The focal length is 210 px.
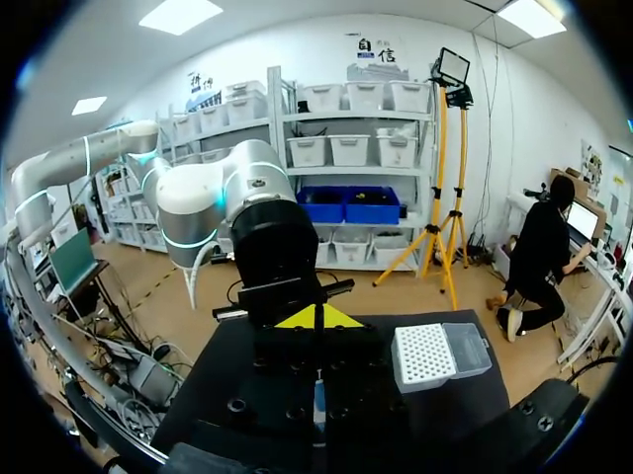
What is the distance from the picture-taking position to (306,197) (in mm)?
1788

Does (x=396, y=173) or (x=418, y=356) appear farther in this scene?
(x=396, y=173)

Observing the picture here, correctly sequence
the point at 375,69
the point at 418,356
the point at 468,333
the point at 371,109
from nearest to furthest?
1. the point at 418,356
2. the point at 468,333
3. the point at 371,109
4. the point at 375,69

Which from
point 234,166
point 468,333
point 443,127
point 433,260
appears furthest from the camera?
point 433,260

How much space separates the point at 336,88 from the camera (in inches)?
50.49

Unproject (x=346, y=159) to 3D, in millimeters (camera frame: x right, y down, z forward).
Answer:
(186, -517, 1438)

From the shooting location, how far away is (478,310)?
4.052 feet

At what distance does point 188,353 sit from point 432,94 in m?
2.51

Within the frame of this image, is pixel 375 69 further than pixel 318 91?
Yes

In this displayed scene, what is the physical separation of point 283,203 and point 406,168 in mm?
1446

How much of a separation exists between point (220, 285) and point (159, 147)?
5.235ft

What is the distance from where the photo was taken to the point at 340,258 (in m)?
1.78

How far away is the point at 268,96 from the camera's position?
129.2cm

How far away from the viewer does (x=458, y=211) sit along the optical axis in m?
1.46

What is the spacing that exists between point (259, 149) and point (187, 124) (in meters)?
1.89

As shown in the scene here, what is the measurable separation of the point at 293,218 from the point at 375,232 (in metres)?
1.84

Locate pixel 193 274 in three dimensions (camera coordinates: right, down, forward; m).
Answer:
(-0.186, 0.063, 0.260)

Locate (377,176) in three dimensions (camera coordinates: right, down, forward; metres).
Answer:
(0.550, -0.535, 1.935)

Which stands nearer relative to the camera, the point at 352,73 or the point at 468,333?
the point at 468,333

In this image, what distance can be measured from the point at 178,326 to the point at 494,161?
3359 mm

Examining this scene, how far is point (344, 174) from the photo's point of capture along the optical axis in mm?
1987

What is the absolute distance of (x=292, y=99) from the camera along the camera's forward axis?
1.64 meters

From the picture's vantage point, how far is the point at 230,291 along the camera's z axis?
5.502 ft
